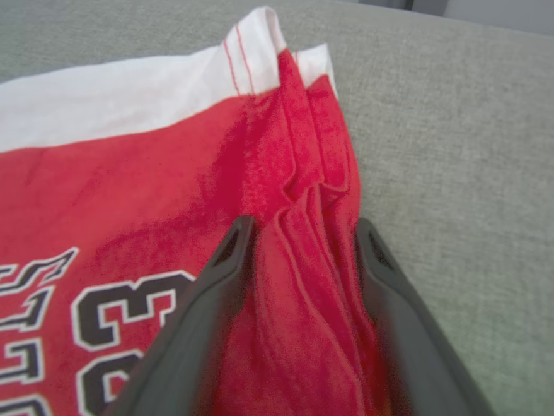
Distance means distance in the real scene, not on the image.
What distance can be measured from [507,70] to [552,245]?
0.07 metres

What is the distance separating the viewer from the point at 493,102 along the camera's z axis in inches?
4.07

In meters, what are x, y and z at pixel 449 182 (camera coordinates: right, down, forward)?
(0.055, -0.008, 0.094)

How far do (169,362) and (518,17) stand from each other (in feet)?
1.58

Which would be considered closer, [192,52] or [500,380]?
[500,380]

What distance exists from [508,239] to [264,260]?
72 millimetres

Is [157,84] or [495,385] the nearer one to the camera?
[495,385]

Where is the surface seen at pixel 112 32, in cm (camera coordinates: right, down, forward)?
(-7.8, -8.3, 15.1)

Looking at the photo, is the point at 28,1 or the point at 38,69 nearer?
the point at 38,69

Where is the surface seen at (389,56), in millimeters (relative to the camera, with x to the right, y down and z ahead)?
(45, -61, 120)

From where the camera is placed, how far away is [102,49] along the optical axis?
5.74 inches

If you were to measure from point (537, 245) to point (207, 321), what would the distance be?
9.4 centimetres

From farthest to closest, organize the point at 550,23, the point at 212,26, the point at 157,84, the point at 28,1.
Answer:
the point at 550,23 → the point at 28,1 → the point at 212,26 → the point at 157,84

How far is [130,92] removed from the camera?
0.407 ft

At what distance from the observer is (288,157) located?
10.5 cm

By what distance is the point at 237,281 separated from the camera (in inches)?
3.23

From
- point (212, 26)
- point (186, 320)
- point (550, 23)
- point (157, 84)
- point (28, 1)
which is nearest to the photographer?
point (186, 320)

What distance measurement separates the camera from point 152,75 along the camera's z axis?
12.4cm

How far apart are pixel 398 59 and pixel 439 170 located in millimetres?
53

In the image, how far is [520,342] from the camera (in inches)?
2.93

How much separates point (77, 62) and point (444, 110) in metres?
0.16

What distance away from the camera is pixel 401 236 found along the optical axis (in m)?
0.09

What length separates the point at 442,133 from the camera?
0.10 meters
